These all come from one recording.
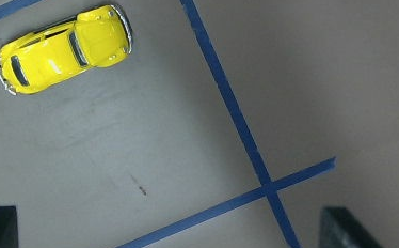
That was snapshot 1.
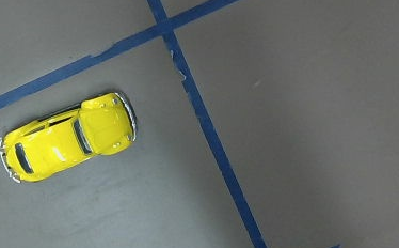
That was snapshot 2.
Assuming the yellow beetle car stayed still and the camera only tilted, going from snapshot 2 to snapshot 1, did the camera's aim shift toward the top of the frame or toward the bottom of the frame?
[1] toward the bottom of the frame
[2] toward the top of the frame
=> 1
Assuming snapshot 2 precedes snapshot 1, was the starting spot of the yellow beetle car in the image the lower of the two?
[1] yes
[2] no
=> 1
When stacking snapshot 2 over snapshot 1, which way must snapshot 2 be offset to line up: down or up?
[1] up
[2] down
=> 1
